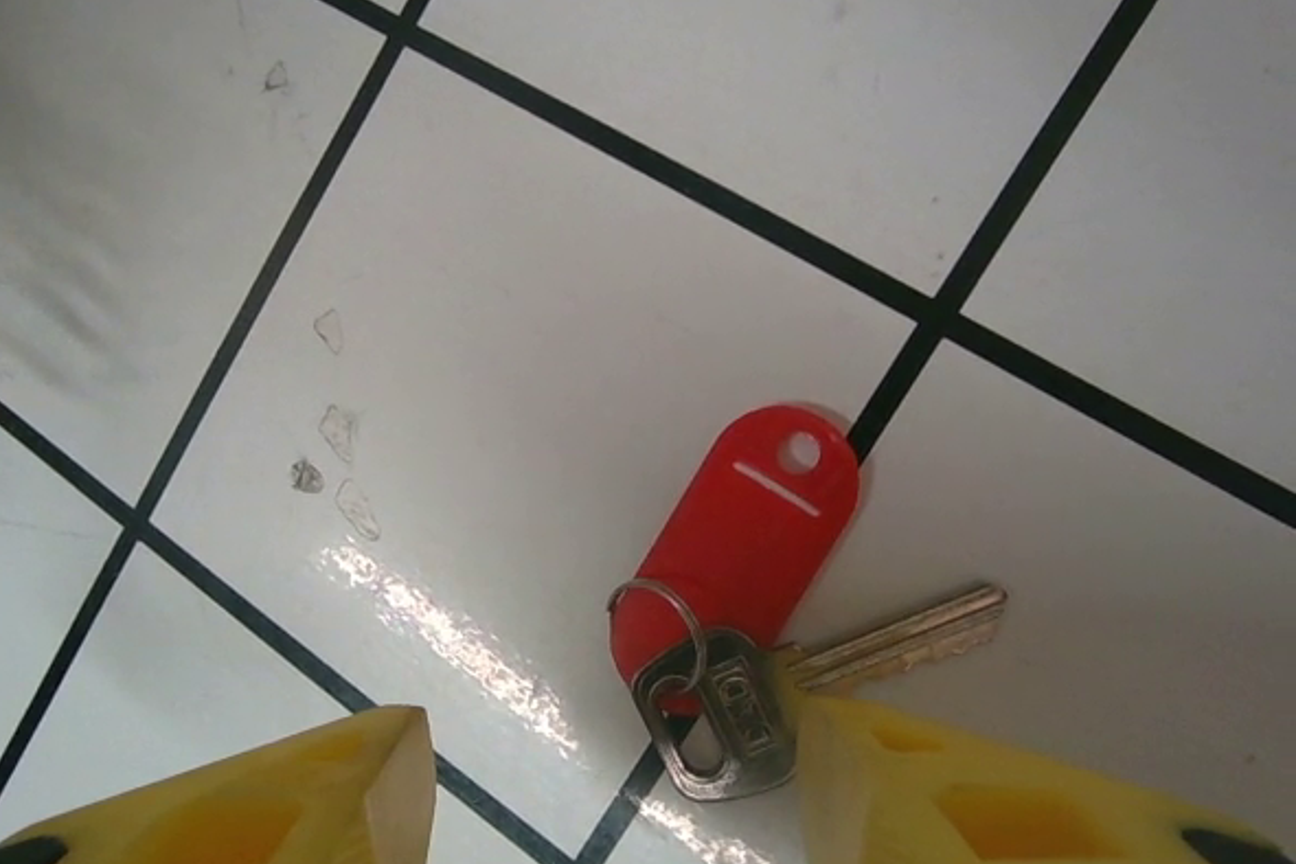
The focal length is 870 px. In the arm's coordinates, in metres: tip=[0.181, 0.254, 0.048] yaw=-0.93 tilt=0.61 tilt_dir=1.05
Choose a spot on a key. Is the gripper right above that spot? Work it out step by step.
Key: at (729, 709)
Spot straight below the gripper: (675, 683)
Error right in the picture: about 0.008 m
Error up in the picture: about -0.003 m
Picture right, in the arm's axes = (cos(yaw), sin(yaw)) = (cos(-0.93), sin(-0.93)) = (0.598, -0.802)
Picture up, in the arm's axes = (-sin(yaw), cos(yaw)) = (0.802, 0.598)
Move = error right * picture right + error up * picture up = 0.008 * (0.598, -0.802) + (-0.003) * (0.802, 0.598) = (0.002, -0.008) m
Target = tip + move = (0.181, 0.254) + (0.002, -0.008) = (0.183, 0.246) m
Distance to move = sqrt(0.002^2 + (-0.008)^2) = 0.008 m
Lined up (within 0.02 m)? 0.008 < 0.02, so yes
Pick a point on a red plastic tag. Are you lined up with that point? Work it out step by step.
Red plastic tag: at (744, 518)
Spot straight below the gripper: (675, 683)
Error right in the picture: about 0.010 m
Error up in the picture: about 0.024 m
Picture right, in the arm's axes = (cos(yaw), sin(yaw)) = (cos(-0.93), sin(-0.93)) = (0.598, -0.802)
Picture up, in the arm's axes = (-sin(yaw), cos(yaw)) = (0.802, 0.598)
Move = error right * picture right + error up * picture up = 0.010 * (0.598, -0.802) + 0.024 * (0.802, 0.598) = (0.025, 0.006) m
Target = tip + move = (0.181, 0.254) + (0.025, 0.006) = (0.206, 0.260) m
Distance to move = sqrt(0.025^2 + 0.006^2) = 0.026 m
Lined up (within 0.02 m)? 0.026 >= 0.02, so no
